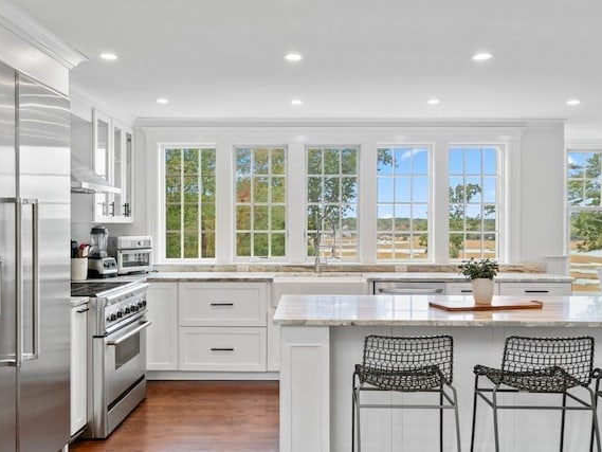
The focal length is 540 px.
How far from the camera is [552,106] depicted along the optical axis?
492 centimetres

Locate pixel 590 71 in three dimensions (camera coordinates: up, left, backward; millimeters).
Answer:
(1083, -2032, -3818)

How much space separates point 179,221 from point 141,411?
82.3 inches

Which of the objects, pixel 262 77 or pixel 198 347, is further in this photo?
pixel 198 347

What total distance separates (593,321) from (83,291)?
305 cm

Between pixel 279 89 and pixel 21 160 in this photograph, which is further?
pixel 279 89

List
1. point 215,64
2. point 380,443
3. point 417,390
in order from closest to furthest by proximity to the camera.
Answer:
point 417,390 → point 380,443 → point 215,64

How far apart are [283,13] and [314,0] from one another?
22cm

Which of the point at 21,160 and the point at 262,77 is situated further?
the point at 262,77

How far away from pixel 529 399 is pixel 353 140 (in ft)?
10.7

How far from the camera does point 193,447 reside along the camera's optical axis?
3413mm

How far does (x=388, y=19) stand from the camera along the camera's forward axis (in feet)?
9.41

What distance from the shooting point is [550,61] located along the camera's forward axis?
11.8 feet

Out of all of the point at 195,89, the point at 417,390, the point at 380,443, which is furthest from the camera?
the point at 195,89

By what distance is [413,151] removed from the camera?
5708 mm

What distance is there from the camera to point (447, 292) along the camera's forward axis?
16.1 feet

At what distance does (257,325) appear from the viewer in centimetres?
491

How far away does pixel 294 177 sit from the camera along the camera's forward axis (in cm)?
556

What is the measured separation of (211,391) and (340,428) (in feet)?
6.28

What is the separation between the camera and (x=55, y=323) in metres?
2.98

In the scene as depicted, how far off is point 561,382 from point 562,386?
0.06 ft

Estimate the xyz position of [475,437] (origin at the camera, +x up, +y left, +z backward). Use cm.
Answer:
(-117, -96, -300)

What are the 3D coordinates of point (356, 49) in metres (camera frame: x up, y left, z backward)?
(1.08, -0.34, -3.34)
